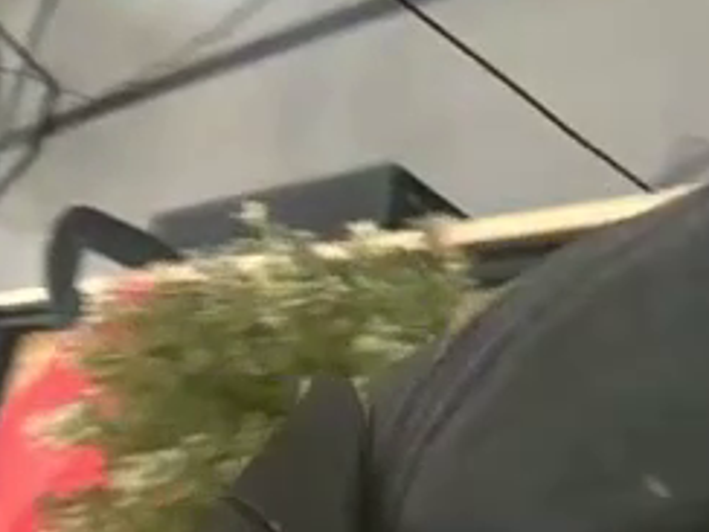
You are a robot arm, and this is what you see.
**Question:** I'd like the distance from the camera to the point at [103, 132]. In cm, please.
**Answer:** Depth: 261.5 cm.

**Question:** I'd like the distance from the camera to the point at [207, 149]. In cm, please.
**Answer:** Depth: 224.6 cm.

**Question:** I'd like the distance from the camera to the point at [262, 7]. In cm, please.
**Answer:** Depth: 233.2 cm.

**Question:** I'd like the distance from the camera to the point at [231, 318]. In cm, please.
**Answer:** Depth: 30.4 cm.

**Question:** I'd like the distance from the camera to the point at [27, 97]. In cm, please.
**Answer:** Depth: 300.6 cm.

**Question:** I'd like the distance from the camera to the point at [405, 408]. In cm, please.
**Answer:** Depth: 9.6 cm.

